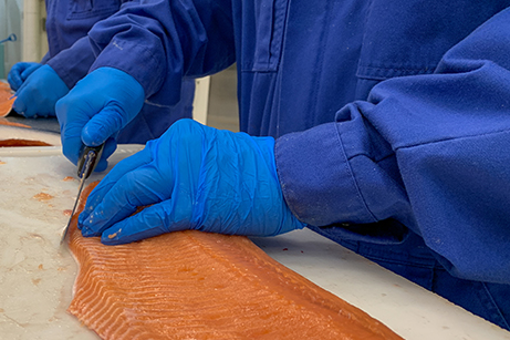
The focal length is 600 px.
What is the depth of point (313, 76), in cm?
68.2
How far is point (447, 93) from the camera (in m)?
0.497
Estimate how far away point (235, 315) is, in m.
0.453
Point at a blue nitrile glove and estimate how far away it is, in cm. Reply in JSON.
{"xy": [191, 188], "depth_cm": 56.5}
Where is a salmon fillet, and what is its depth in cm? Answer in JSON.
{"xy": [233, 328], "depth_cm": 43.9}
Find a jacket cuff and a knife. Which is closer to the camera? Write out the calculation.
Jacket cuff: at (320, 177), depth ≈ 53.9 cm
Knife: at (84, 174), depth ≈ 65.5 cm
Comparison: 53.9 < 65.5
Closer to the camera: jacket cuff
